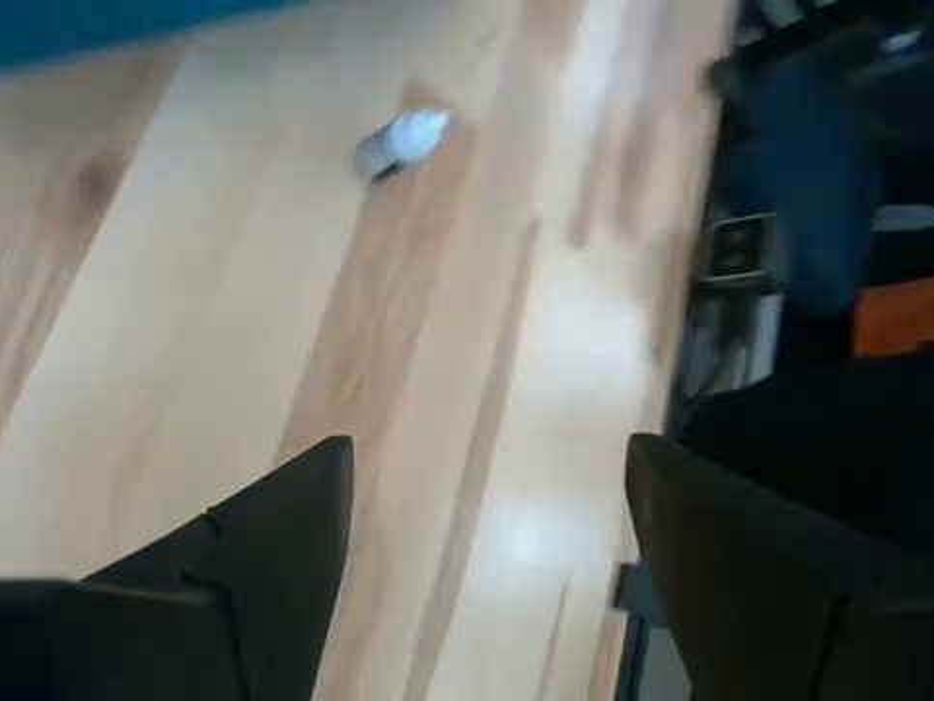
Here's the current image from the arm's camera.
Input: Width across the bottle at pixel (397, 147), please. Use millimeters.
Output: 18 mm
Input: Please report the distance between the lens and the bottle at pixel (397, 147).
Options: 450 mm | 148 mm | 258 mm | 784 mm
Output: 258 mm
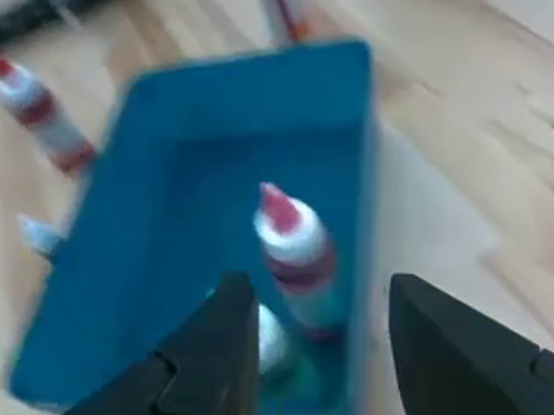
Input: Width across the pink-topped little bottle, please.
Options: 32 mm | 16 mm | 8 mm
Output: 32 mm
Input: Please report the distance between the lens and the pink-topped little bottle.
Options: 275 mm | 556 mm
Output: 275 mm
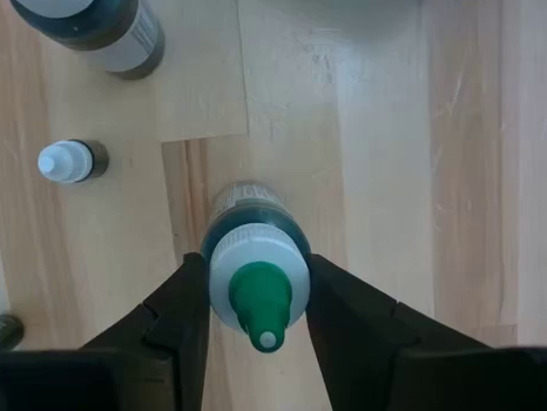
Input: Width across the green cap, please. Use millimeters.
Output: 13 mm
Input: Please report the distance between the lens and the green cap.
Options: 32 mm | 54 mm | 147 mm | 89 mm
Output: 89 mm
